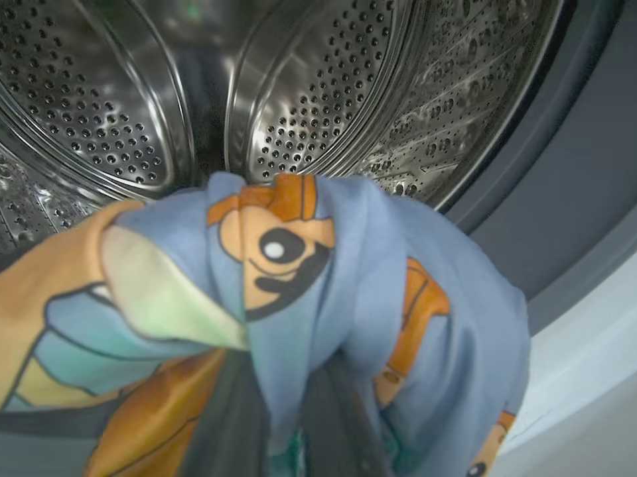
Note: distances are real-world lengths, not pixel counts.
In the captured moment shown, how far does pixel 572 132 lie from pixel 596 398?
0.485 feet

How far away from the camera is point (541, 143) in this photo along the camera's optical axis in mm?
146

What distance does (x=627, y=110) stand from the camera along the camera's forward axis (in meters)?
0.117

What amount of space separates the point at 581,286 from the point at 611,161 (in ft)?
0.158

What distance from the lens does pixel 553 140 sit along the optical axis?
0.142 meters

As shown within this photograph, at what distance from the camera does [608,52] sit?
0.395 feet

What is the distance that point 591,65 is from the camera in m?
0.127

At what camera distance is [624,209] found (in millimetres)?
119

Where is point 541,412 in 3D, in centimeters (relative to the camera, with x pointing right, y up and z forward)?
(12.3, -9.6, 18.5)

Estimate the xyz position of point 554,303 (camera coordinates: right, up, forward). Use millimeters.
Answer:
(94, -26, 135)

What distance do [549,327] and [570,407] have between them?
79 millimetres

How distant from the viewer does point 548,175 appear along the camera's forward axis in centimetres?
14.3

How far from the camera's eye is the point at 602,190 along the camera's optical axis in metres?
0.125

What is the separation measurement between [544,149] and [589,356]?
111 mm

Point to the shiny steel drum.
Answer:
(135, 100)
